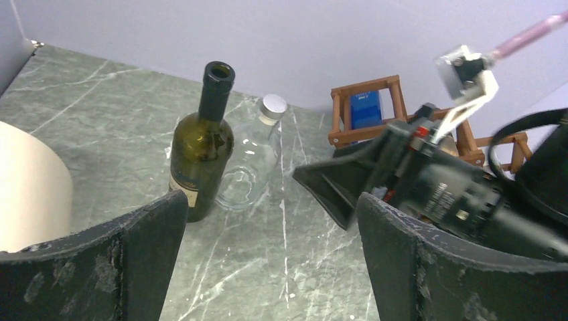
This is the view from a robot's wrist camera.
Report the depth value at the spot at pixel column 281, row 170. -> 60.8 cm
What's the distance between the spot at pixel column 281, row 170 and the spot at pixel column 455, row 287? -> 54.3 cm
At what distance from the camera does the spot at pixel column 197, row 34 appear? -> 58.3 cm
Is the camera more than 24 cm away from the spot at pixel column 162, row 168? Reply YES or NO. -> YES
